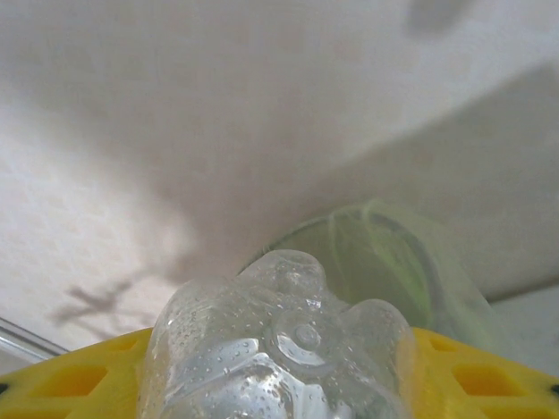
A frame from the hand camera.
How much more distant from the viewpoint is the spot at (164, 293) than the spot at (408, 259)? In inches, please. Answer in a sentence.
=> The depth offset of the spot at (164, 293) relative to the spot at (408, 259) is 9.9 inches.
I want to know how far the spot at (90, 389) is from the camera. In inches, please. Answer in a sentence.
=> Measured from the camera, the spot at (90, 389) is 2.6 inches away.
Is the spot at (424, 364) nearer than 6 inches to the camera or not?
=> yes
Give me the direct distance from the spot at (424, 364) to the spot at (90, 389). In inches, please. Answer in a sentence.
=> In the real scene, the spot at (424, 364) and the spot at (90, 389) are separated by 2.6 inches, point to point.
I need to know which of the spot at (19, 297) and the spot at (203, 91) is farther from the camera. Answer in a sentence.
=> From the camera's viewpoint, the farther of the spot at (19, 297) and the spot at (203, 91) is the spot at (19, 297).
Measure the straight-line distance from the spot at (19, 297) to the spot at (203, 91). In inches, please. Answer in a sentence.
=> The spot at (19, 297) and the spot at (203, 91) sit about 21.5 inches from each other.
